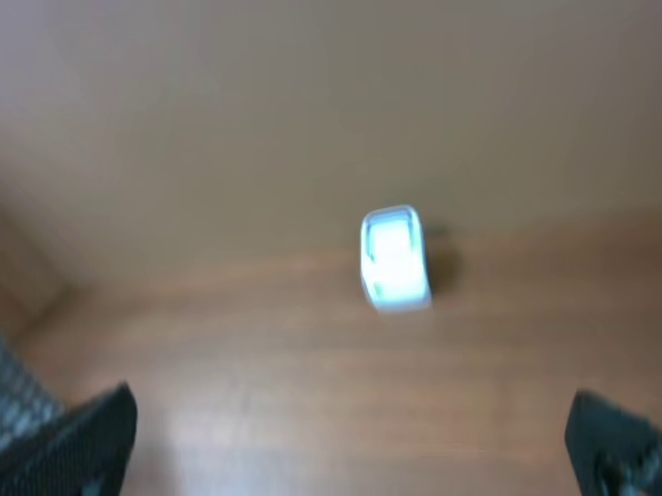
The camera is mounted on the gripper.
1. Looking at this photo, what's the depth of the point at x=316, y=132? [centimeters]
68.5 cm
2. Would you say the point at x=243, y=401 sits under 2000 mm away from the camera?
yes
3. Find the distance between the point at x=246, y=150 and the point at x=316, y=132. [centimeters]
12.8 cm
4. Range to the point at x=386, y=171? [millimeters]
698 mm
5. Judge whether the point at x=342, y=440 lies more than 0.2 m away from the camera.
yes
